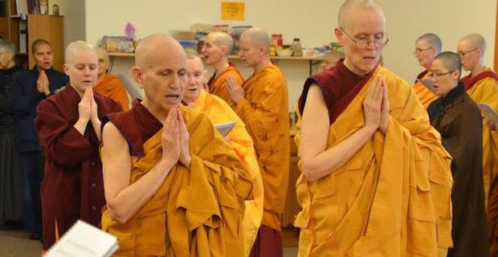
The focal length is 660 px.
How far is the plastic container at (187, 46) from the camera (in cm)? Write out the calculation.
Edges: (178, 42), (197, 42)
Real span ≈ 16.4 cm
Apparent span = 197 - 178 = 19 px
Depth = focal length · real span / apparent span = 660 · 16.4 / 19 = 569.7 cm
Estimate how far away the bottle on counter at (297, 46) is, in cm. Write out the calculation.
Edges: (297, 37), (297, 56)
Real span ≈ 18.0 cm
Apparent span = 56 - 37 = 19 px
Depth = focal length · real span / apparent span = 660 · 18.0 / 19 = 625.3 cm
